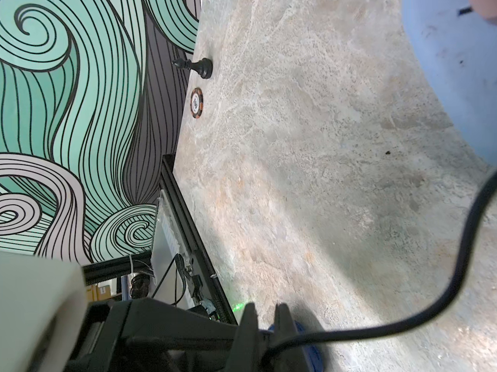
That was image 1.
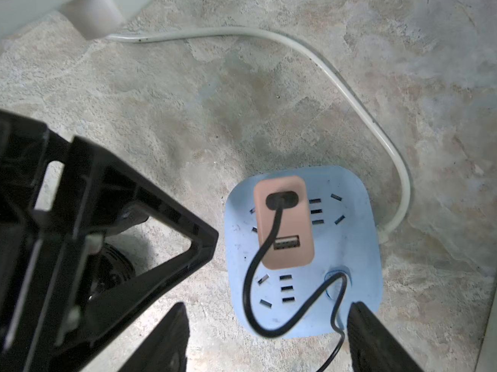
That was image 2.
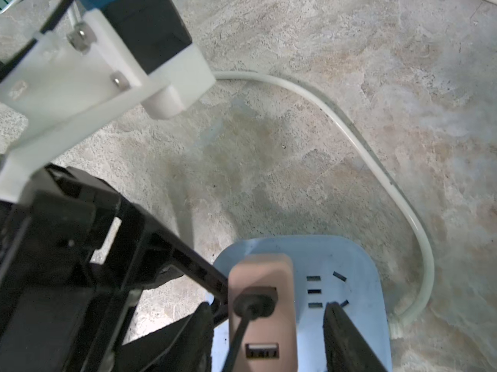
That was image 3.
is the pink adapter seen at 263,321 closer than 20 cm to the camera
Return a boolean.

true

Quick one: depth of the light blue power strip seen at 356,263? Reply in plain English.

13.7 cm, roughly.

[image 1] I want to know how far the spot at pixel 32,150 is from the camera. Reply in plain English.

That's 39.8 cm.

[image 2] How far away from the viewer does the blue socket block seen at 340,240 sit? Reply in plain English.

Close to 16.1 cm.

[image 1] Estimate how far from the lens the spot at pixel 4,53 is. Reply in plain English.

31.8 cm or so.

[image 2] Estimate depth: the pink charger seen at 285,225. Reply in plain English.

About 11.7 cm from the camera.

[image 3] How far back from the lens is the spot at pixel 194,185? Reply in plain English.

Looks like 18.8 cm.

